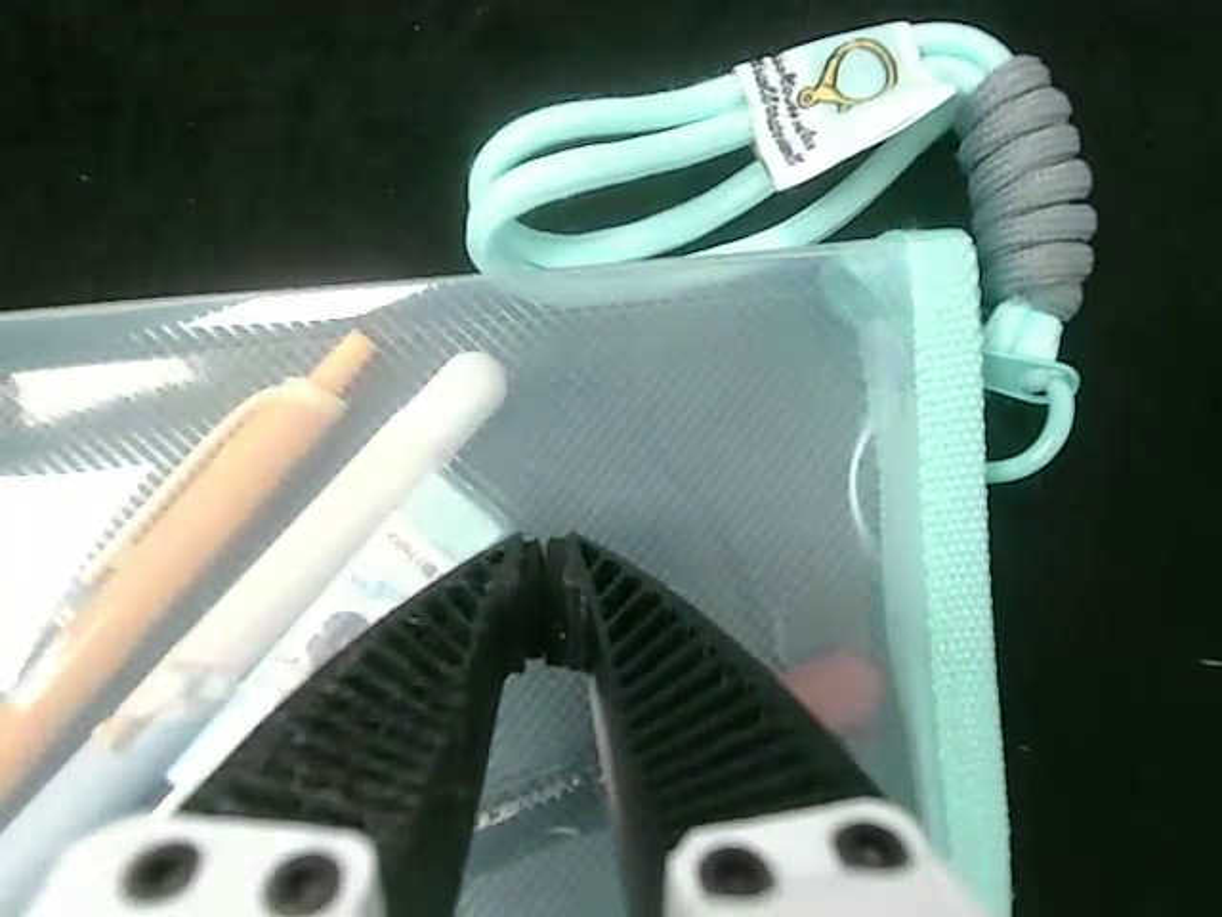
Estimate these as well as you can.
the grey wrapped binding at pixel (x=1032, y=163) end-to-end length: 1.6 in
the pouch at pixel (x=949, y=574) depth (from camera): 5.2 in
